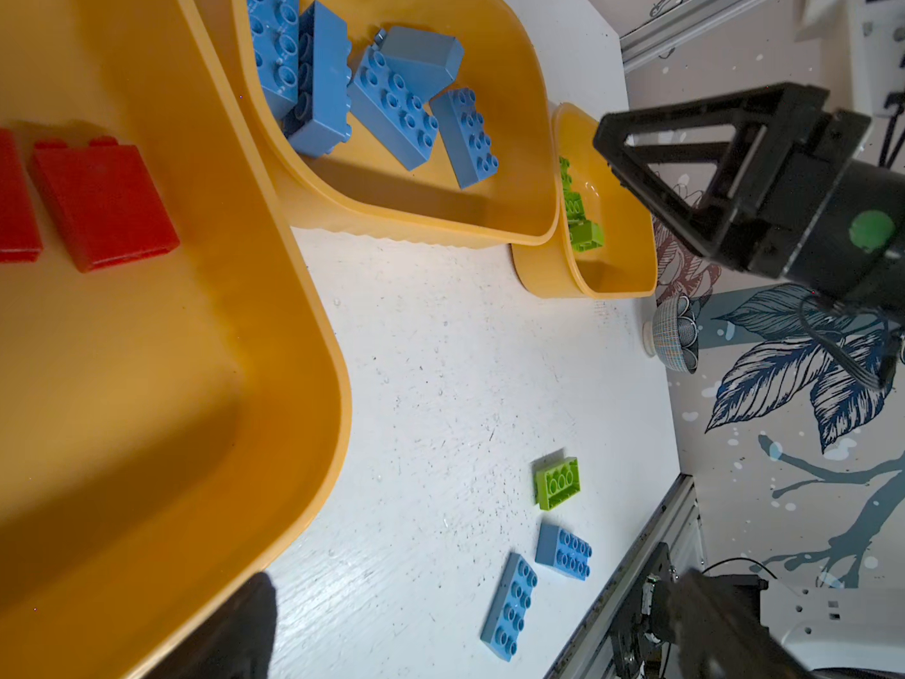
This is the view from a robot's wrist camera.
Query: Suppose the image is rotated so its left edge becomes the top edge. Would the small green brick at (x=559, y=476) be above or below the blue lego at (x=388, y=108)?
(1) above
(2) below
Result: 2
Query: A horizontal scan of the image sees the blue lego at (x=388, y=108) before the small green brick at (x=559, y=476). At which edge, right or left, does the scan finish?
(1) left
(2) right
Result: 2
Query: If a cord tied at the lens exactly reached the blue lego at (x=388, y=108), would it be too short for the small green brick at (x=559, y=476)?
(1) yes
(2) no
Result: 1
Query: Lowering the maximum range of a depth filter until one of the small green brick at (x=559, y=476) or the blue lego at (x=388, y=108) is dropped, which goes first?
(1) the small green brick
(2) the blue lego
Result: 1
